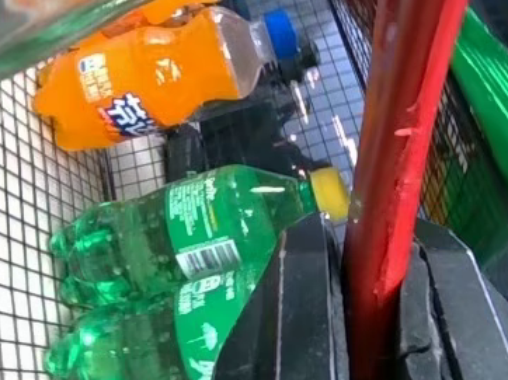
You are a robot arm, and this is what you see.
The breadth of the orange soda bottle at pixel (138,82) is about 56 mm.
